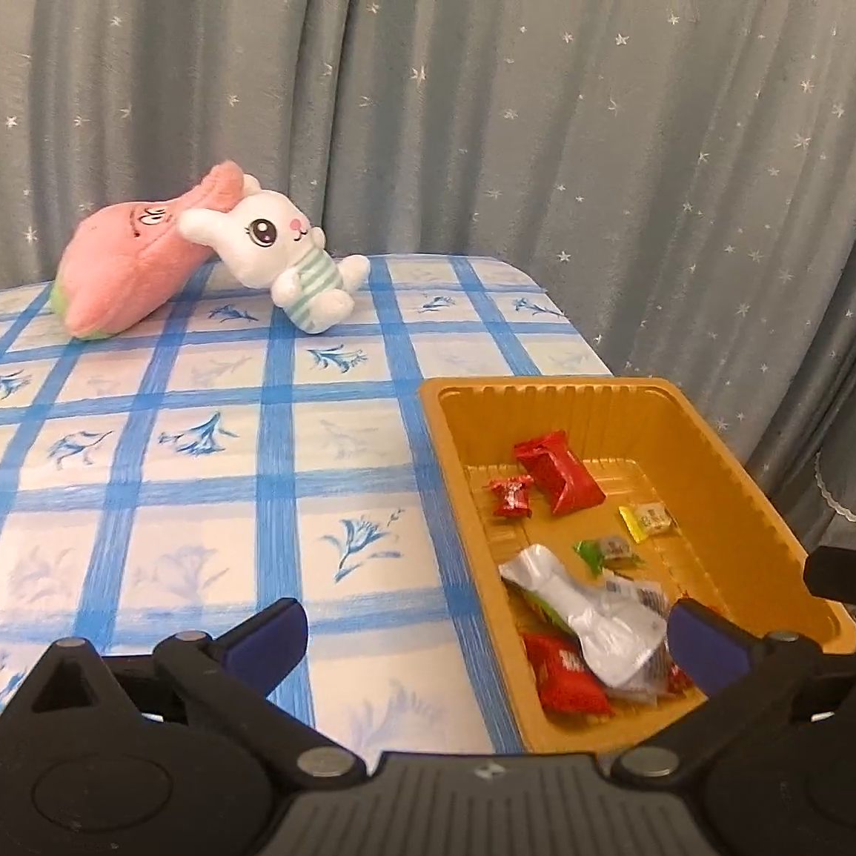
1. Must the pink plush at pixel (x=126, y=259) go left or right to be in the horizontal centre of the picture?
right
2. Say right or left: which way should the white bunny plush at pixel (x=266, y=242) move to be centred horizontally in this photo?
right
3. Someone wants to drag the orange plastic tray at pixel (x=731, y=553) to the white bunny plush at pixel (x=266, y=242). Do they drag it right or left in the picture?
left
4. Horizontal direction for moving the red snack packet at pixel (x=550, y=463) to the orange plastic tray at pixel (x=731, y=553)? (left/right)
right
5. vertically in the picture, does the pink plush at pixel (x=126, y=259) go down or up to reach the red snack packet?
down
